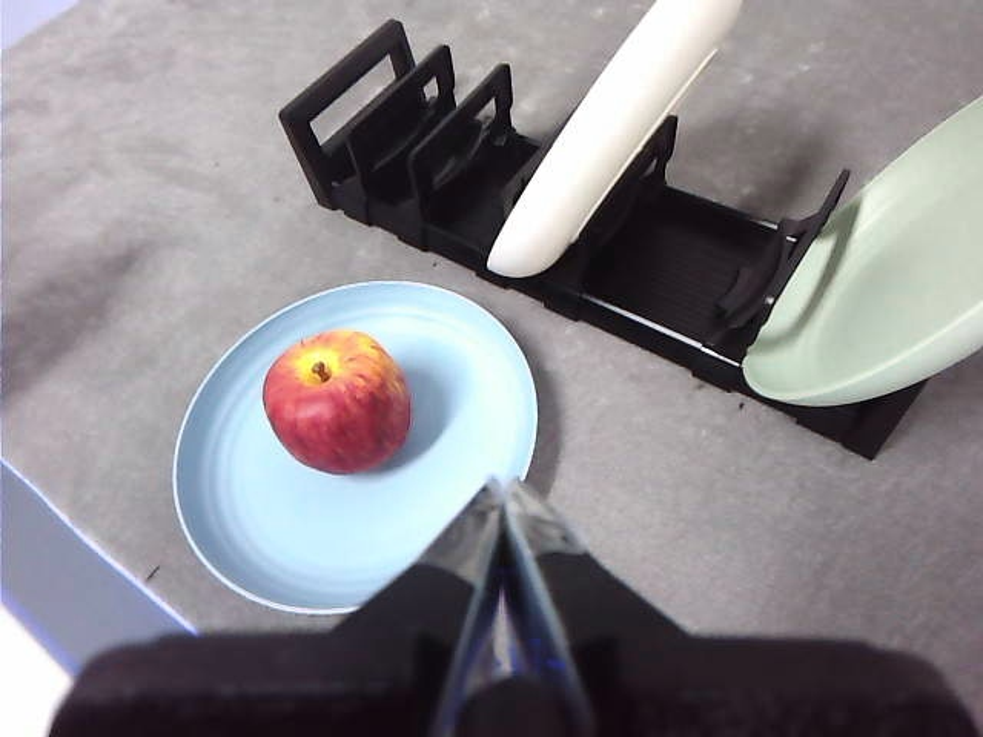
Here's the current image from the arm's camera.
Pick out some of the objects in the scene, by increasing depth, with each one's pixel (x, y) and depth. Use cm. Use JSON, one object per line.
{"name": "red apple", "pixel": [338, 403], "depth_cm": 32.2}
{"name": "light green plate", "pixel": [888, 297], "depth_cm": 34.4}
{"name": "light blue plate", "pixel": [281, 533], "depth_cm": 36.0}
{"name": "black dish rack", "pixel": [688, 280], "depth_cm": 43.1}

